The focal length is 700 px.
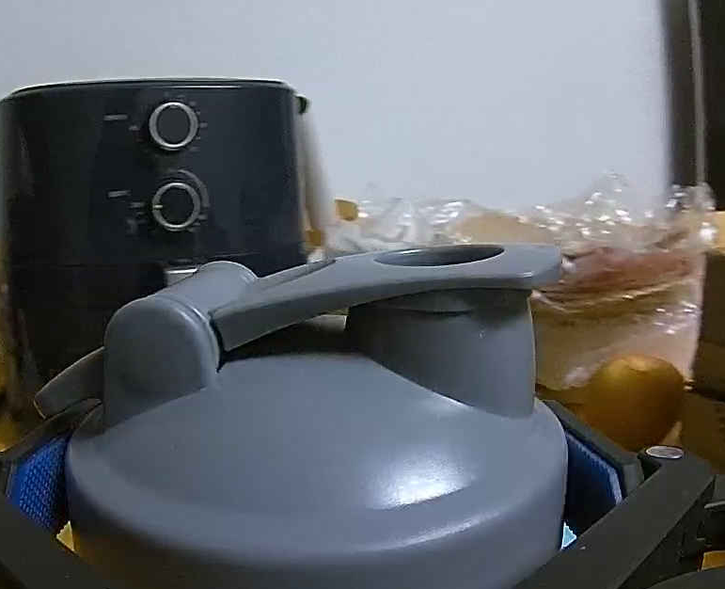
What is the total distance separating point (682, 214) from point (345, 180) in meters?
0.55

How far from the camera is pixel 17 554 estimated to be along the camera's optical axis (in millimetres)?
70

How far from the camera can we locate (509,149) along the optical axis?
118.4 centimetres

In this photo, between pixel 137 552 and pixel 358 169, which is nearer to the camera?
pixel 137 552

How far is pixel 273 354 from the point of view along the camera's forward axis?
0.11m

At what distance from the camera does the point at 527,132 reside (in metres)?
1.20

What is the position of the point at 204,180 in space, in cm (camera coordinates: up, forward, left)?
(8.3, 49.7, 11.5)

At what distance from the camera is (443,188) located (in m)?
1.14

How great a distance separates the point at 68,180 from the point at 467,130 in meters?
0.80

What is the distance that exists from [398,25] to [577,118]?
41.2 centimetres

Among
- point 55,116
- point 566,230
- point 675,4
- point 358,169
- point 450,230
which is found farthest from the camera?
point 675,4

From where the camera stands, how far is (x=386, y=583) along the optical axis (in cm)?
8.9

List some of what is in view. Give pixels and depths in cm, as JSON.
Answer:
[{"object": "round yellow fruit", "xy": [632, 398], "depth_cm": 49.5}, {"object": "bottle", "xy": [322, 464], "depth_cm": 9.4}]

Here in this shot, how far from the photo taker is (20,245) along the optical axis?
1.572 ft

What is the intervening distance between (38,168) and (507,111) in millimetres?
888

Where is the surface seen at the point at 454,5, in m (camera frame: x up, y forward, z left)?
(0.478, 1.091, -0.159)

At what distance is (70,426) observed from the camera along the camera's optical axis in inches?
4.42

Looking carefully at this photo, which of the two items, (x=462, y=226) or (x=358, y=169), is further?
(x=358, y=169)
